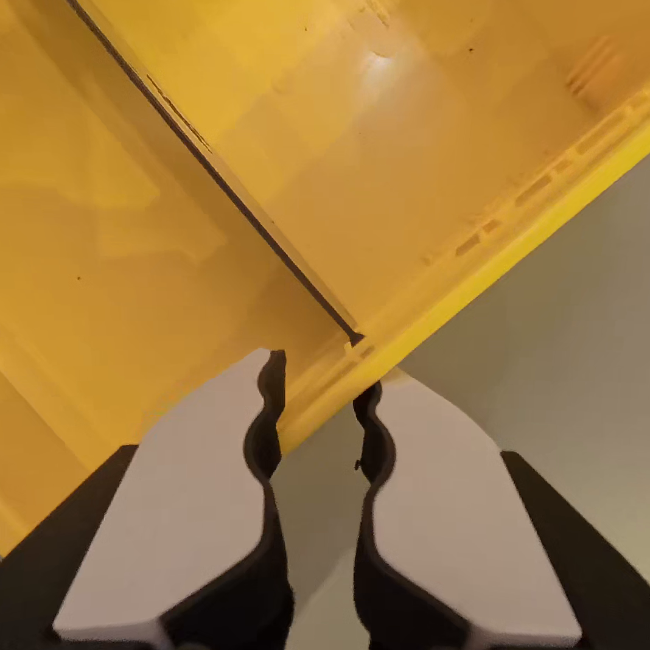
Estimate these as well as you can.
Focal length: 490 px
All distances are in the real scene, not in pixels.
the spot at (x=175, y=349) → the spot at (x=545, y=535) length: 173mm
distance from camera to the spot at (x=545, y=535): 72mm
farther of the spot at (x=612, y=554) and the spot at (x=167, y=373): the spot at (x=167, y=373)
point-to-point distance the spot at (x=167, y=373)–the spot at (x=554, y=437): 170mm
